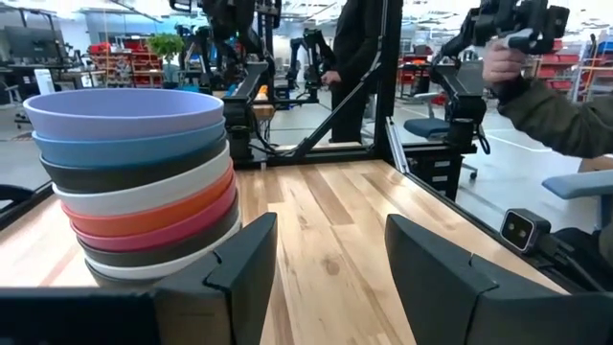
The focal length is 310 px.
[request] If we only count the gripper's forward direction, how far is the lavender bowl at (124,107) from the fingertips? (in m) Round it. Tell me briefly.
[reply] Around 0.22 metres forward.
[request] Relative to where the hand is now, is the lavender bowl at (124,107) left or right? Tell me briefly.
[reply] Left, judging by the image.
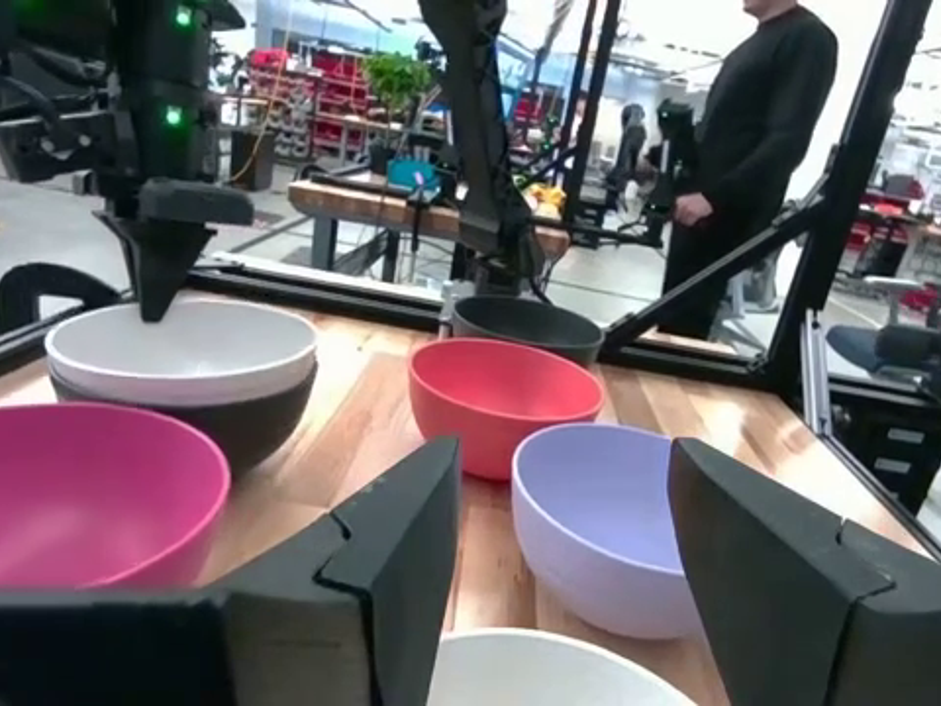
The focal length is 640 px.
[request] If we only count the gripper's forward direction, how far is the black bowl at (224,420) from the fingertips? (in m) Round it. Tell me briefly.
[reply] Around 0.22 metres forward.
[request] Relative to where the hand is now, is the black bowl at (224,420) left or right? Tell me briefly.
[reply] Left, judging by the image.
